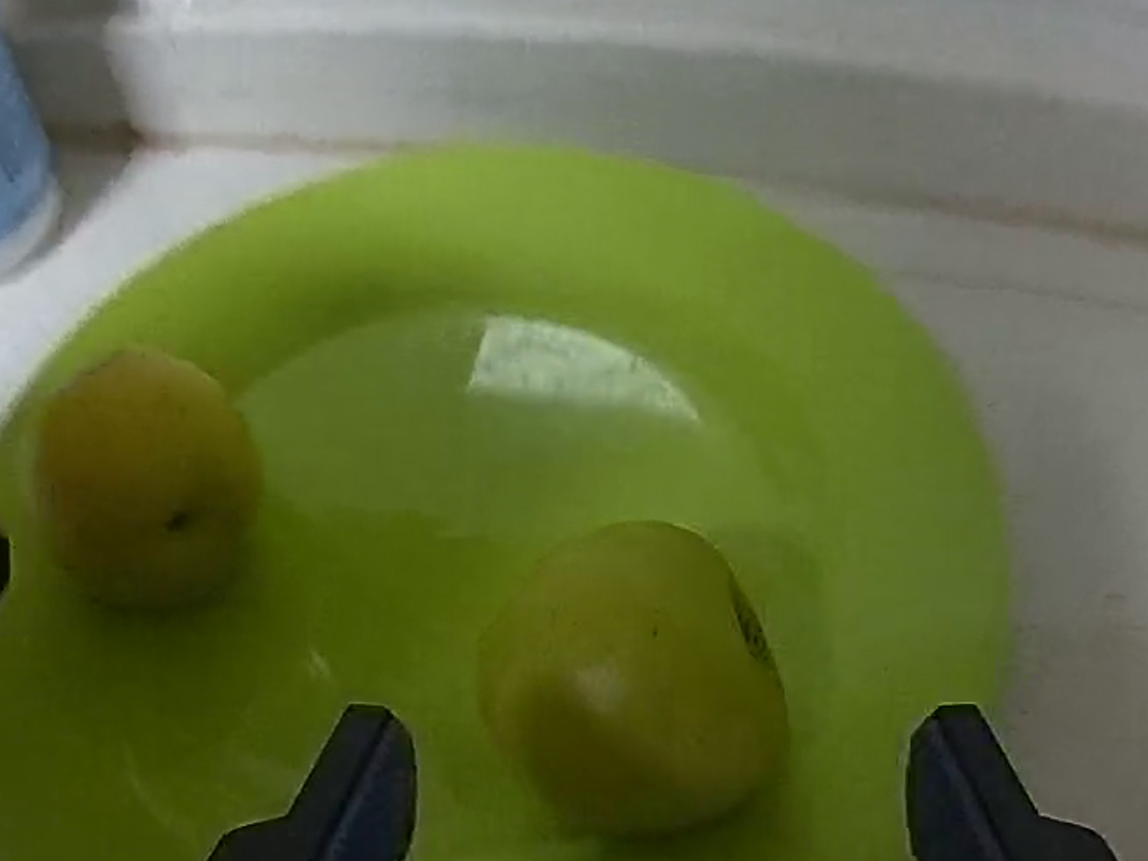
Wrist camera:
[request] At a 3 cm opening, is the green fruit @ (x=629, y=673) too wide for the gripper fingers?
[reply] yes
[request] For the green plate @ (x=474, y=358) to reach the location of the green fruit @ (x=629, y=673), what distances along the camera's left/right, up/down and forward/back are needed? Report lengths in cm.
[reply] right 3.8; down 5.3; back 9.1
